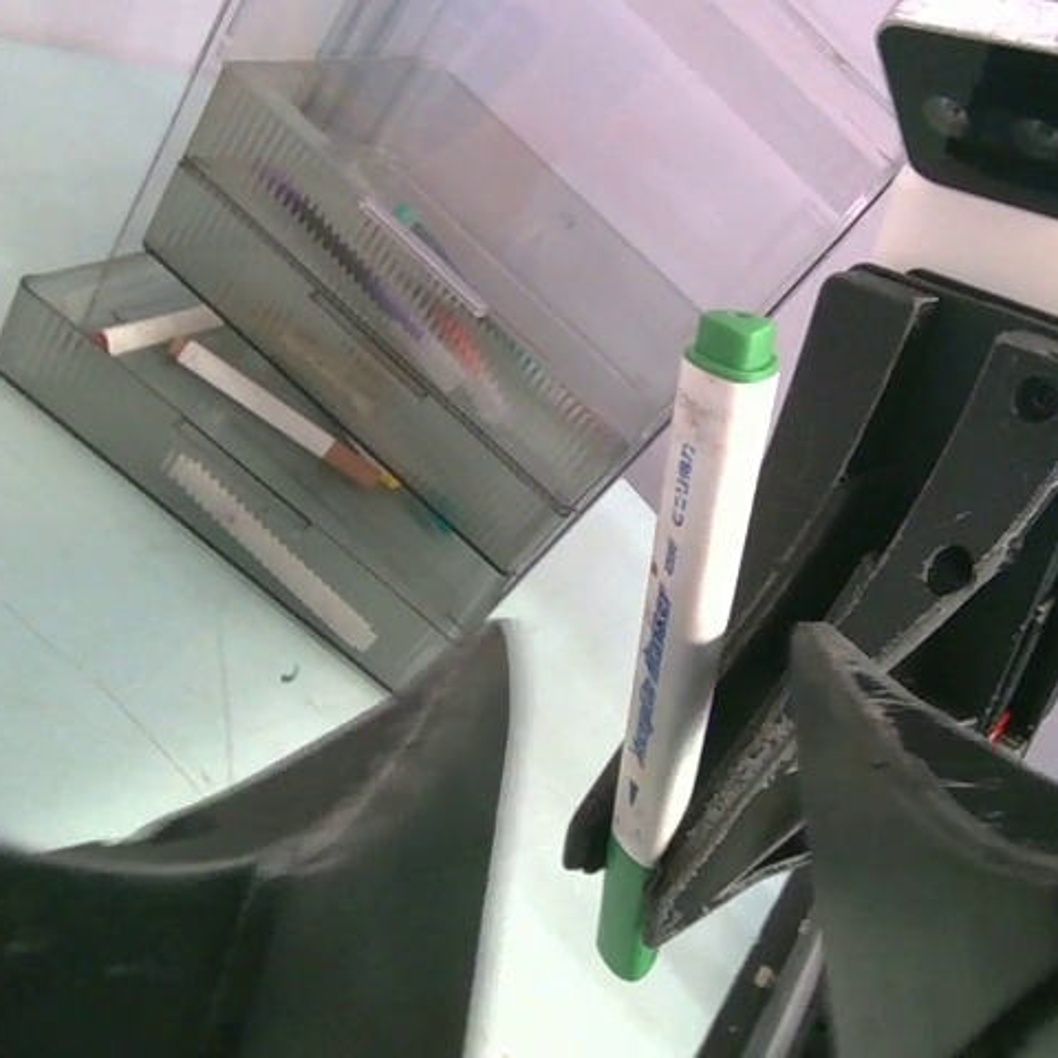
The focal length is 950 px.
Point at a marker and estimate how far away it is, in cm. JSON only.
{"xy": [730, 364], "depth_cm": 11.9}
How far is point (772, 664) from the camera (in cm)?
18.0
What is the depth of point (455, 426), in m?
0.44
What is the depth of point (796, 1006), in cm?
48.6
